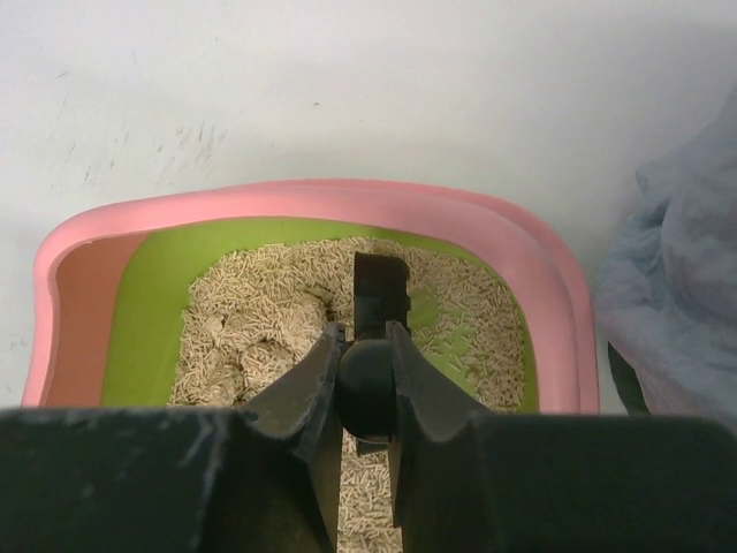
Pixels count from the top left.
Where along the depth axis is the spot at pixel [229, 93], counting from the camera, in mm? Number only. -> 360
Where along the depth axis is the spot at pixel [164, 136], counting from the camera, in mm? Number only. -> 370
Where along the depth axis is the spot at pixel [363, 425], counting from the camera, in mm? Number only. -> 105
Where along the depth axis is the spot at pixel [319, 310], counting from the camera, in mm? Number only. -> 290
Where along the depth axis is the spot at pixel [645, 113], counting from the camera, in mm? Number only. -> 292
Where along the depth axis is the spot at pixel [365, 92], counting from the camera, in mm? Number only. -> 336
